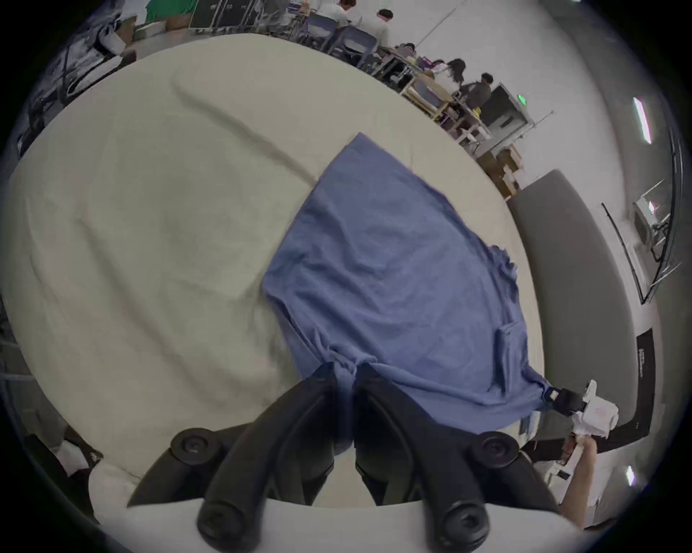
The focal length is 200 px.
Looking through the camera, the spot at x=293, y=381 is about 16.1 cm away.
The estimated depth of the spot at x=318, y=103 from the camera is 34.1 cm.
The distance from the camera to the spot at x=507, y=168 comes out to 372.7 cm.
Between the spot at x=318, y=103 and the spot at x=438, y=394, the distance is 56.2 cm.
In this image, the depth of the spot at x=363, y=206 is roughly 27.4 cm.
